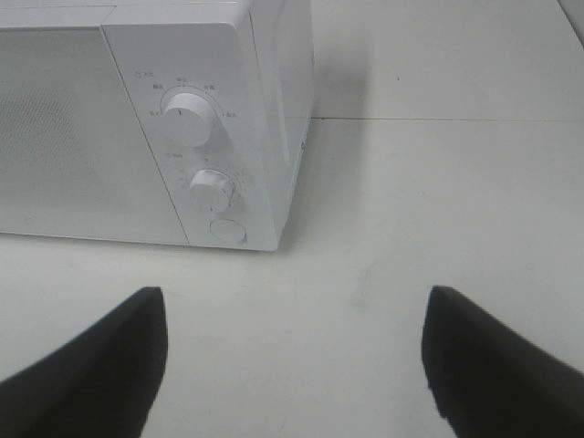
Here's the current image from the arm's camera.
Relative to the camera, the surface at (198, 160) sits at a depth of 376 millimeters.
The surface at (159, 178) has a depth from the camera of 401 millimeters.
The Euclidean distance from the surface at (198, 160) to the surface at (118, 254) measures 181 millimeters.
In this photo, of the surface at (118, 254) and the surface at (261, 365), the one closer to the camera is the surface at (261, 365).
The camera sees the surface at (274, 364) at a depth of 389 millimeters.
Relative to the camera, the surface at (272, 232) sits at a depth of 432 millimeters.
